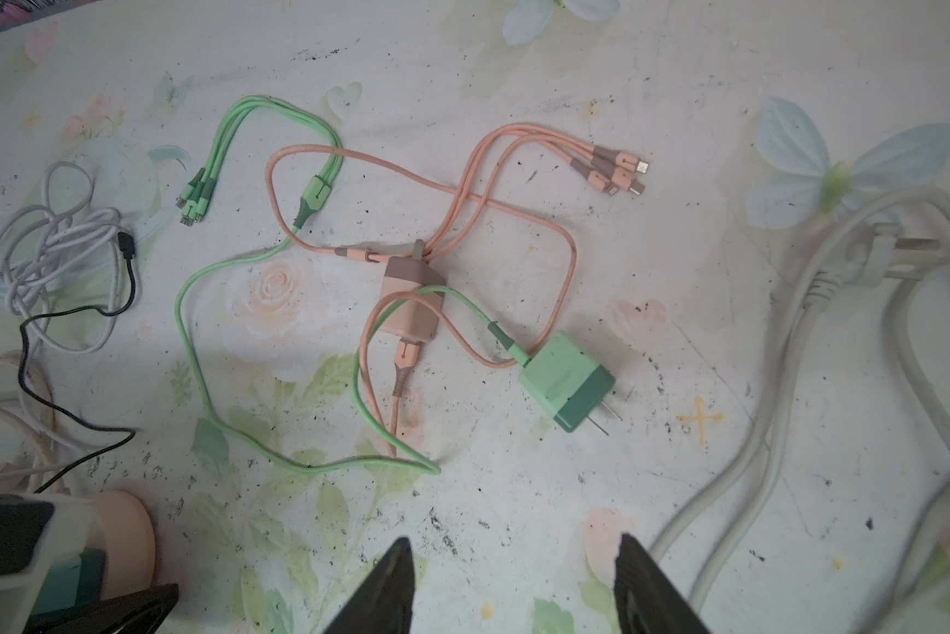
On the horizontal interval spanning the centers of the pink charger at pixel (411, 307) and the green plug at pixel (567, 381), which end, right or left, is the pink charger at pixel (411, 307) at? left
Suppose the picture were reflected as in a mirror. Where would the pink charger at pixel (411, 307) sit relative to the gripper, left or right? right
